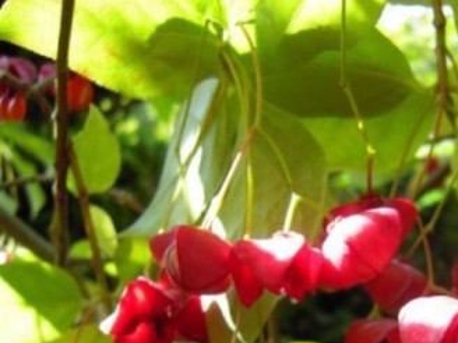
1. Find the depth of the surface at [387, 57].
~34.3 centimetres
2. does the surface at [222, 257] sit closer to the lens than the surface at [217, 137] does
yes
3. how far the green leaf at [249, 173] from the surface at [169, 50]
~4.2 centimetres
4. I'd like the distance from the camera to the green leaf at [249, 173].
~29.9 centimetres
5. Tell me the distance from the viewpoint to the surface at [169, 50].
~33.2 centimetres
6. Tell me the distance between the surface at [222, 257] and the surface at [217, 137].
~5.3 centimetres
